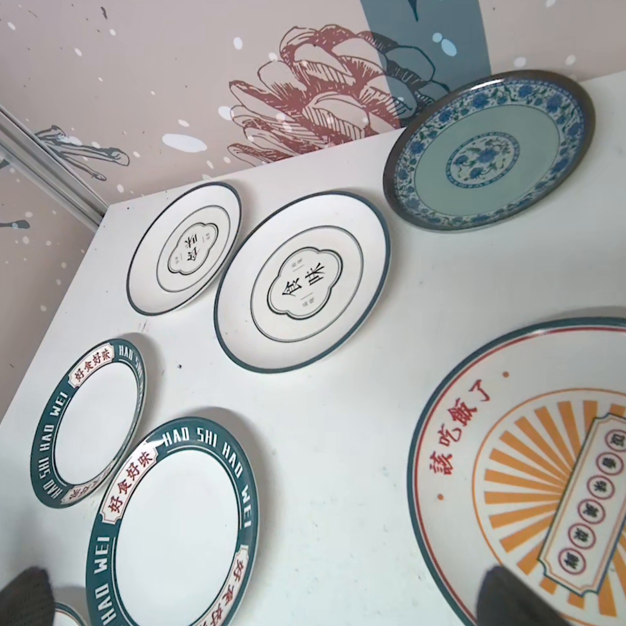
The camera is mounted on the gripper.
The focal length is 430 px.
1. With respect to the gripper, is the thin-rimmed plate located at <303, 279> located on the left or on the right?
Right.
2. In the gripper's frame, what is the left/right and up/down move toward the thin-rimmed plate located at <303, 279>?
Right by 4.0 centimetres, then down by 4.5 centimetres.
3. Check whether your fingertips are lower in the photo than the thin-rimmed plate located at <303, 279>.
Yes.
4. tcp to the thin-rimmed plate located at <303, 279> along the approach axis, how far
Approx. 32.2 centimetres.
